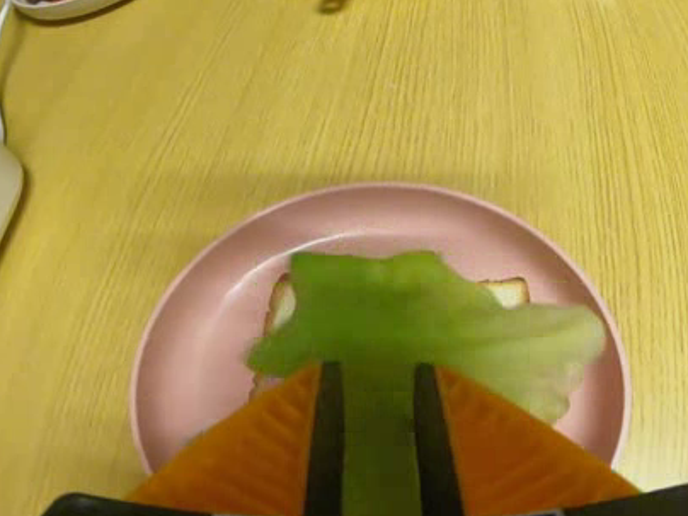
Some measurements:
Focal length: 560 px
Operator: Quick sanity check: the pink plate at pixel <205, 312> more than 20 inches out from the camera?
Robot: no
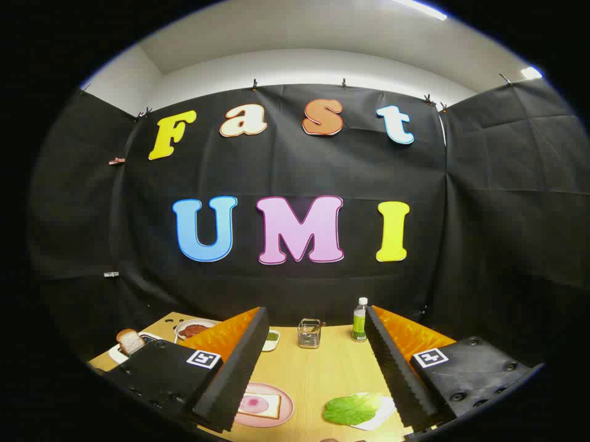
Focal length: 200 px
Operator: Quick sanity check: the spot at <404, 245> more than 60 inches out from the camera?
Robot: no
